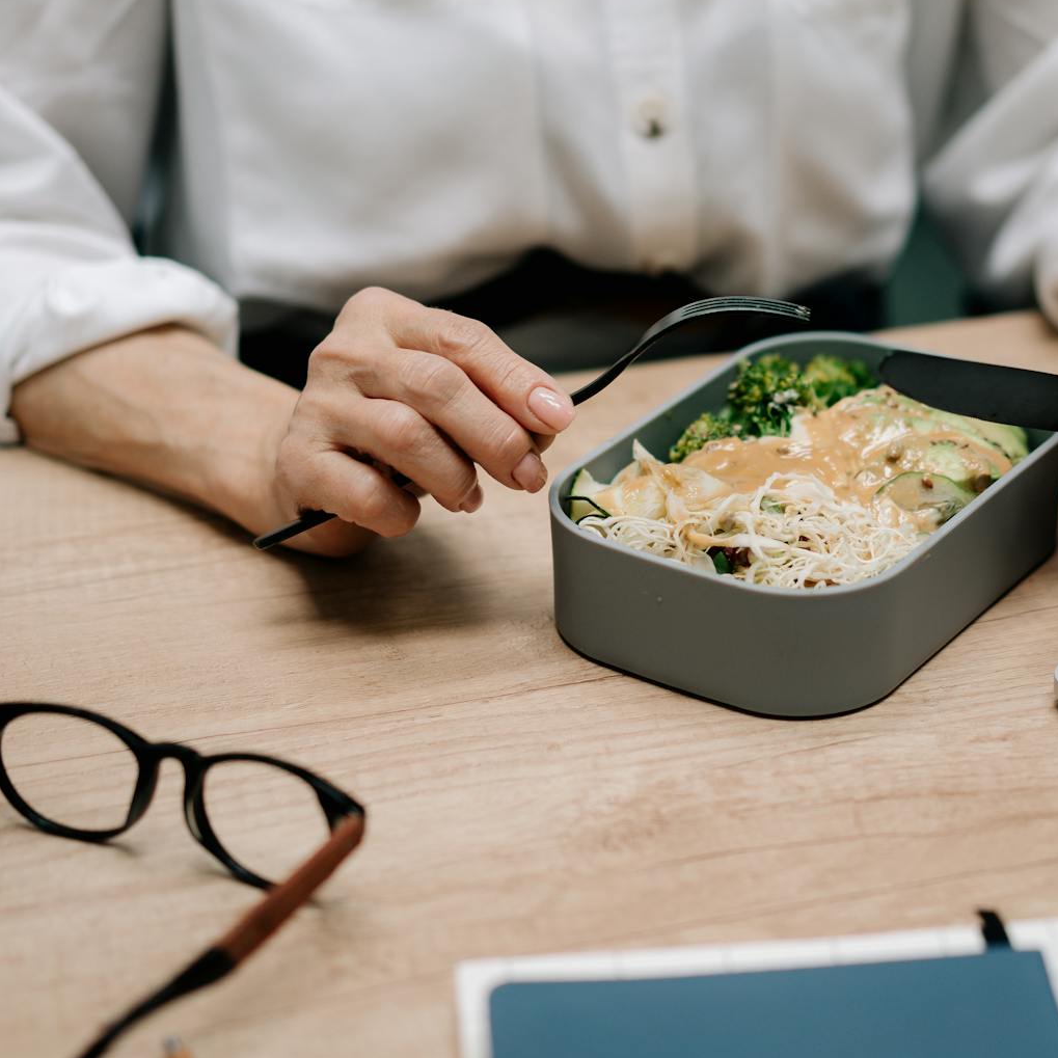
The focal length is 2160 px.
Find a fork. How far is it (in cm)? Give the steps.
Pixel: (598, 379)
Endpoints: (251, 543), (805, 308)
Size in pixels = √((805 − 251)² + (543 − 308)²) = 602 px
Real size ≈ 18.0 cm
Depth = focal length × real size / size in pixels = 2160 × 18.0 / 602 = 64.6 cm
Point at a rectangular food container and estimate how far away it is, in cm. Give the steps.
Pixel: (793, 623)
Endpoints: (555, 607), (1055, 545)
Size in pixels = √((1055 − 555)² + (607 − 545)²) = 504 px
Real size ≈ 14.1 cm
Depth = focal length × real size / size in pixels = 2160 × 14.1 / 504 = 60.4 cm
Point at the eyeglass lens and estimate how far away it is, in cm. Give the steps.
Pixel: (70, 769)
Endpoints: (5, 730), (130, 807)
Size in pixels = √((130 − 5)² + (807 − 730)²) = 147 px
Real size ≈ 4.0 cm
Depth = focal length × real size / size in pixels = 2160 × 4.0 / 147 = 58.8 cm
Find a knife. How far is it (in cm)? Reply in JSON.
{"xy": [1024, 395], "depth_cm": 65.2}
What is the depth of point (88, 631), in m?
0.65
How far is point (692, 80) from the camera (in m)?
0.85
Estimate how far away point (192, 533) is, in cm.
69.8
